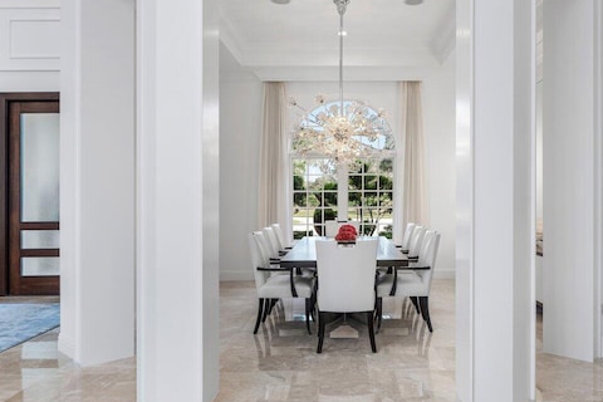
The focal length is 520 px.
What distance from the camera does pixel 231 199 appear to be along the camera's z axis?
7.82 meters

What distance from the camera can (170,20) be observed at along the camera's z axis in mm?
2892

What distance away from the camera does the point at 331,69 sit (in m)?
7.47

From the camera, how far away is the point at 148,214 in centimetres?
296

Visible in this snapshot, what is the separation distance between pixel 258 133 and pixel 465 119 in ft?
16.9

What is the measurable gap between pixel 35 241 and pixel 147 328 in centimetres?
423

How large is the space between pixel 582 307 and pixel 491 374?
1300 mm

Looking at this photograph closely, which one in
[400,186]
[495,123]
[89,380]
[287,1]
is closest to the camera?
[495,123]

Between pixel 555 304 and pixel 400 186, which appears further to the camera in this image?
pixel 400 186

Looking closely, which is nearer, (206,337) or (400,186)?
(206,337)

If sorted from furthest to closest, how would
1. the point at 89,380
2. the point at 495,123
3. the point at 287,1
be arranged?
1. the point at 287,1
2. the point at 89,380
3. the point at 495,123

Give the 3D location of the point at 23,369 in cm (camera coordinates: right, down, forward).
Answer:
(-190, 115, 368)

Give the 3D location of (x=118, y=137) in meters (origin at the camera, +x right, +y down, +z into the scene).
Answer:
(-1.36, -0.48, 3.96)

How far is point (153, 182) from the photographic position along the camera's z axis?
2.93 m

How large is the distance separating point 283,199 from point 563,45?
15.4 ft

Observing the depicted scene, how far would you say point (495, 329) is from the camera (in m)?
2.81

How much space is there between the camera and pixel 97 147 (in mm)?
3856

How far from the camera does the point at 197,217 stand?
289 cm

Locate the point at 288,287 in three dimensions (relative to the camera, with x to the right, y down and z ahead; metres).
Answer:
(-0.11, 0.74, 4.50)

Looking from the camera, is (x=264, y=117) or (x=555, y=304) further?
(x=264, y=117)

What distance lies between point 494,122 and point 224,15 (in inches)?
168

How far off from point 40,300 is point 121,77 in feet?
11.0

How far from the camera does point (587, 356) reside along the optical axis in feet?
11.9
